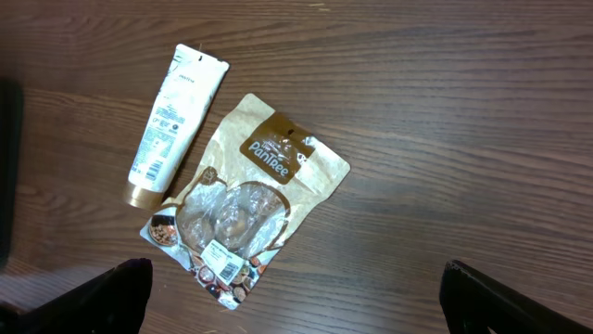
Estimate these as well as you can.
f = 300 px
the pasta packet, width
1. 147mm
2. 275mm
3. 79mm
4. 42mm
Answer: 1
What gripper opening do I need for the white barcode label seen at (225, 263)?
1. 12mm
2. 19mm
3. 48mm
4. 30mm
Answer: 3
